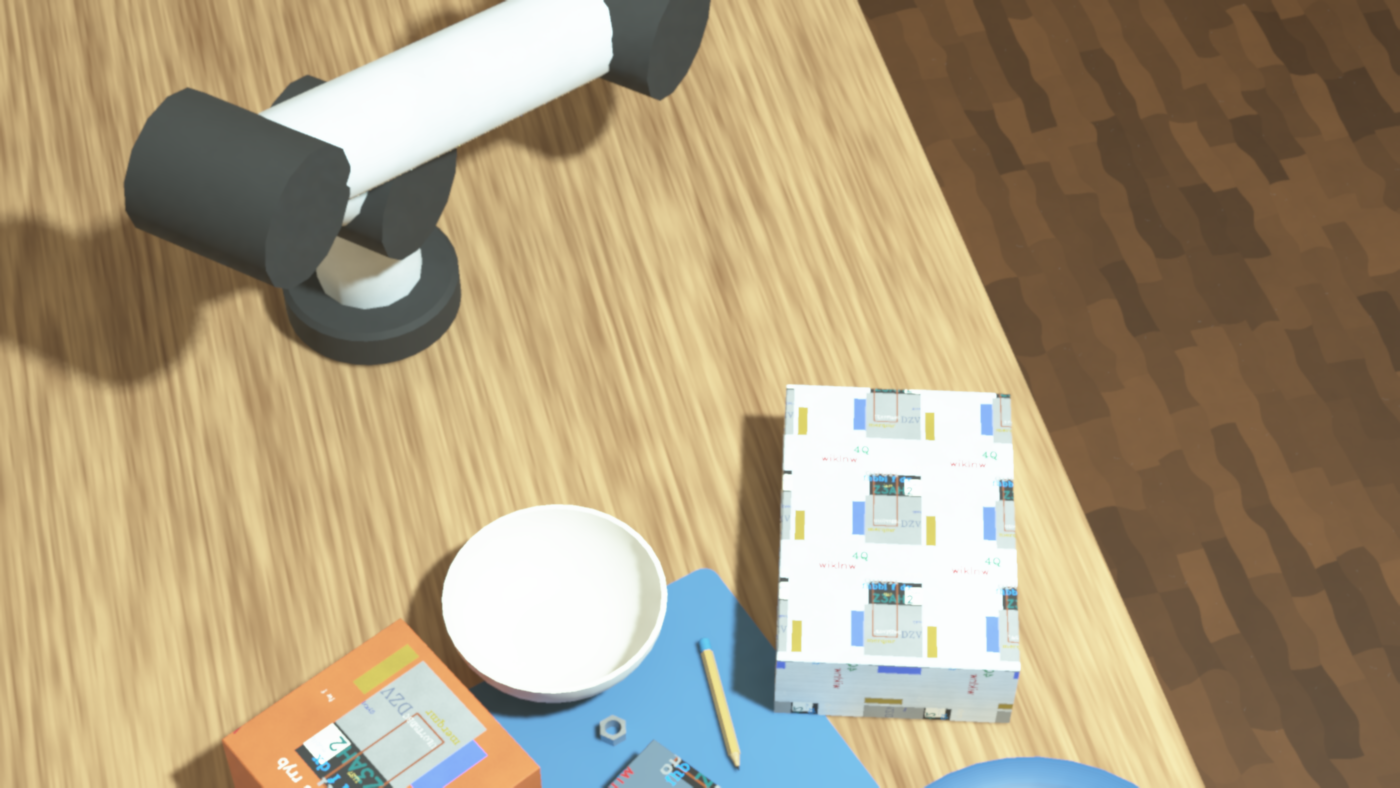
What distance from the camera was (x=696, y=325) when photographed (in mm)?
1817

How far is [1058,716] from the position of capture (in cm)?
161.9

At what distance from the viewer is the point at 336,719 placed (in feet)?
5.023

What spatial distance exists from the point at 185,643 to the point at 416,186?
1.110 ft

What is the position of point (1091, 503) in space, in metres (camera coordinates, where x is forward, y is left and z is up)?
(2.626, -0.407, -0.114)

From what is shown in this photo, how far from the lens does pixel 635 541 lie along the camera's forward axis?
1643 mm

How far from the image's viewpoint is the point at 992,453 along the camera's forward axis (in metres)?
1.665

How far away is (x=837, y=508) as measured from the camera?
5.371ft

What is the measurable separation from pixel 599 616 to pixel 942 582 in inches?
8.98

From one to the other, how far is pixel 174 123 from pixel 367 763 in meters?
0.408

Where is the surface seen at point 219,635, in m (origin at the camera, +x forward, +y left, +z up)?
(1.653, 0.314, -0.158)

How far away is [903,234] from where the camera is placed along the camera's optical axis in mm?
1872

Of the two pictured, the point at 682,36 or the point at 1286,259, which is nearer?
the point at 682,36

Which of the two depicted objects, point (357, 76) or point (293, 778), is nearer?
point (293, 778)

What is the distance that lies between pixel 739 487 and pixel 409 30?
1.685 ft

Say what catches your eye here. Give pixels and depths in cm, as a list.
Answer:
- box (897, 555): 161.5 cm
- pencil (720, 701): 161.5 cm

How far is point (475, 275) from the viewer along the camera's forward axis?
184.5 centimetres

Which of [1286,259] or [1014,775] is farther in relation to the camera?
[1286,259]
